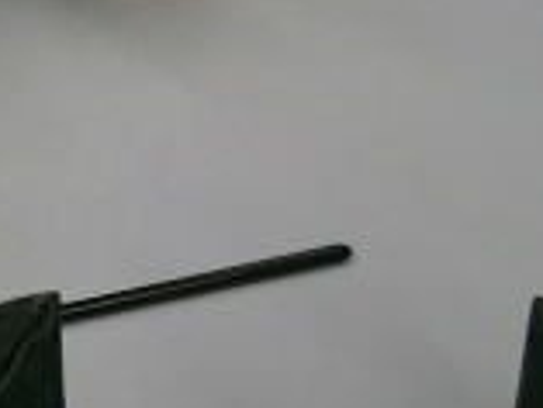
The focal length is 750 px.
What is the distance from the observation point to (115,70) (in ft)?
1.022

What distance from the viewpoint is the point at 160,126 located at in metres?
0.284

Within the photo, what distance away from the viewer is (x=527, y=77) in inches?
11.14

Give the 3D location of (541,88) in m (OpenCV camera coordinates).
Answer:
(0.094, -0.040, 0.278)

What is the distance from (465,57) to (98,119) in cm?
14.0

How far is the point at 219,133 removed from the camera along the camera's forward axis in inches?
10.96

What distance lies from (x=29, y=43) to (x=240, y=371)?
0.197 meters

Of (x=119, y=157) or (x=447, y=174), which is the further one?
(x=119, y=157)

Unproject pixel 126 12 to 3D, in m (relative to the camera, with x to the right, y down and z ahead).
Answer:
(-0.065, -0.084, 0.340)

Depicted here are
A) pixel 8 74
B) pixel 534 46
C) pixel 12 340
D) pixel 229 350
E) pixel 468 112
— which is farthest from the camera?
pixel 8 74

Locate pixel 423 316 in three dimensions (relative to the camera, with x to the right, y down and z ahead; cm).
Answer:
(4.3, 3.2, 21.5)

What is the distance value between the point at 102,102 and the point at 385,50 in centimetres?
11.2

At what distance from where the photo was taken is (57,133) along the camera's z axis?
0.943ft

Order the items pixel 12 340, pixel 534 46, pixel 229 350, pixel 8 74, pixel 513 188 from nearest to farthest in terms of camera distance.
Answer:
pixel 12 340
pixel 229 350
pixel 513 188
pixel 534 46
pixel 8 74

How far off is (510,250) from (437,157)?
0.045 metres

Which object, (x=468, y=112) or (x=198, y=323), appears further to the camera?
(x=468, y=112)

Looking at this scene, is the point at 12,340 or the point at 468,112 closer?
the point at 12,340

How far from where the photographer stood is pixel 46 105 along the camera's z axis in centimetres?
29.9

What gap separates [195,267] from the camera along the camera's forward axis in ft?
0.771

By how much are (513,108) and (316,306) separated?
4.22 inches

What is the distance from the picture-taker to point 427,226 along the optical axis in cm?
23.8

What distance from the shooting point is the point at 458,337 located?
209 mm

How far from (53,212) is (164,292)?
0.193ft
